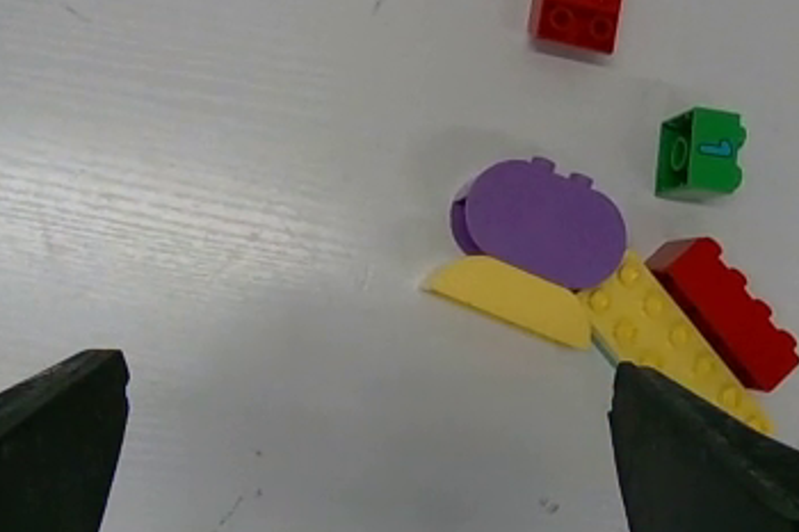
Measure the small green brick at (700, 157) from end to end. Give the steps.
Actual size ≈ 3.5 cm
Edge pixels: (696, 199), (705, 108)
Size in the image = √((705 - 696)² + (199 - 108)²) = 91 px
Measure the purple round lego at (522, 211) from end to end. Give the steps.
Actual size ≈ 6.5 cm
Edge pixels: (462, 190), (624, 247)
Size in the image = √((624 - 462)² + (247 - 190)²) = 172 px
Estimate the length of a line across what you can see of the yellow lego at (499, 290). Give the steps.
Actual size ≈ 5.9 cm
Edge pixels: (442, 267), (588, 326)
Size in the image = √((588 - 442)² + (326 - 267)²) = 157 px
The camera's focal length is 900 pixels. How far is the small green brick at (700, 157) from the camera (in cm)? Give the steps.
Depth = focal length · actual size / size in the image = 900 · 3.5 / 91 = 34.6 cm
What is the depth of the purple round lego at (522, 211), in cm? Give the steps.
Depth = focal length · actual size / size in the image = 900 · 6.5 / 172 = 34.0 cm
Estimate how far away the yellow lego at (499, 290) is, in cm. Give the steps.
Depth = focal length · actual size / size in the image = 900 · 5.9 / 157 = 33.8 cm
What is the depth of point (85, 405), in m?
0.132
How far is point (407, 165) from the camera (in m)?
0.357
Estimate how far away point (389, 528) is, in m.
0.353
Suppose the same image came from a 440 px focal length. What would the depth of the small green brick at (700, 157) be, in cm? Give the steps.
Depth = focal length · actual size / size in the image = 440 · 3.5 / 91 = 16.9 cm
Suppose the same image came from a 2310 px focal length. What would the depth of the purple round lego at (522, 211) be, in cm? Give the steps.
Depth = focal length · actual size / size in the image = 2310 · 6.5 / 172 = 87.3 cm
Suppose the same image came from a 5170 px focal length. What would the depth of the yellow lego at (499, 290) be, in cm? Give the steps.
Depth = focal length · actual size / size in the image = 5170 · 5.9 / 157 = 194.3 cm
